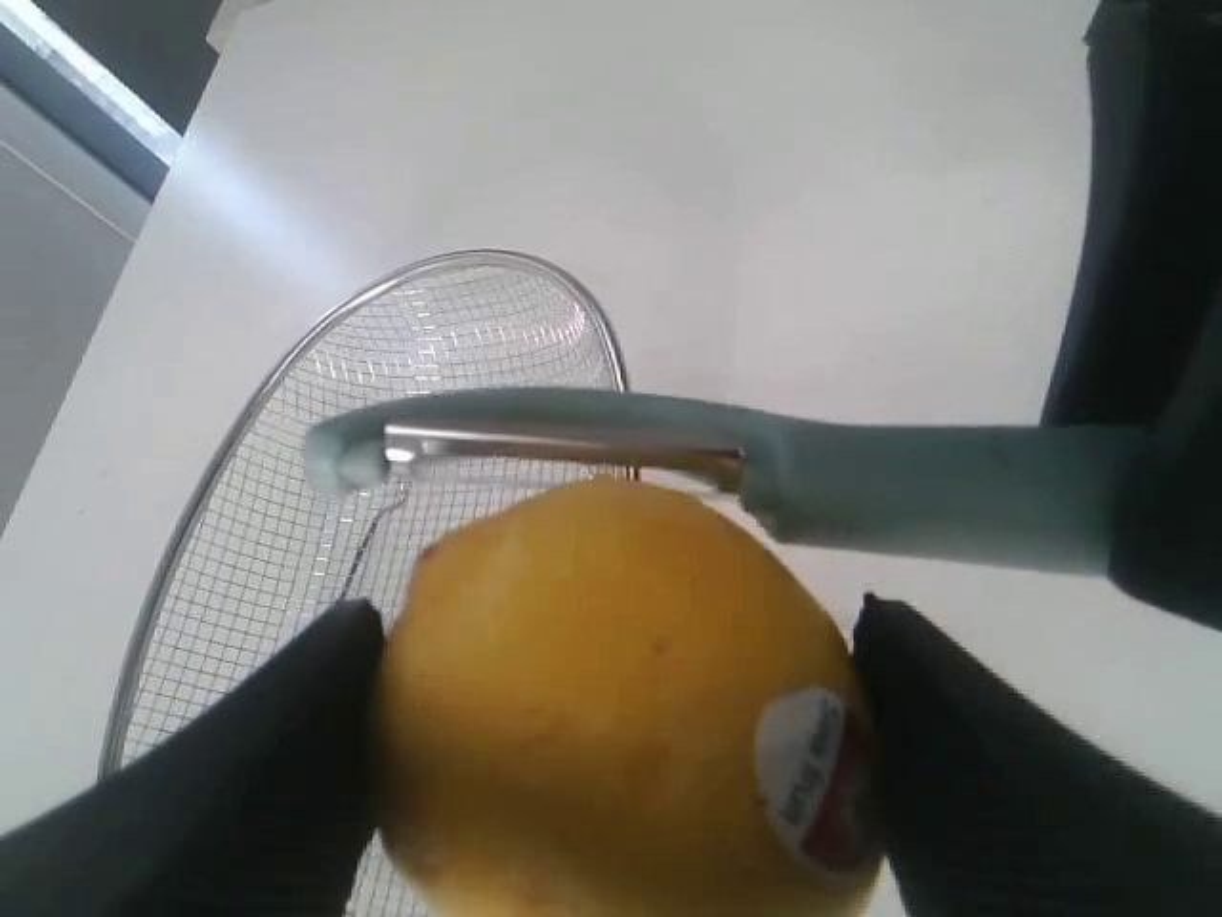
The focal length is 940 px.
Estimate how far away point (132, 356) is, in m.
0.615
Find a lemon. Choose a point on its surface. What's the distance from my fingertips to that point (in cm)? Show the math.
Where the fingertips would meet: pixel (620, 666), depth ≈ 12.0 cm
Lemon: pixel (615, 698), depth ≈ 9.1 cm
Ahead = object depth - fingertip depth = 9.1 - 12.0 = -2.9 cm
Right of the fingertips ≈ -0.1 cm
Down from the fingertips ≈ -0.5 cm
Total distance = √(ahead² + right² + down²) = √((-2.9)² + (-0.1)² + (-0.5)²) = 2.9 cm
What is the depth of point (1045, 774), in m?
0.078
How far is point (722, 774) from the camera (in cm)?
9.0
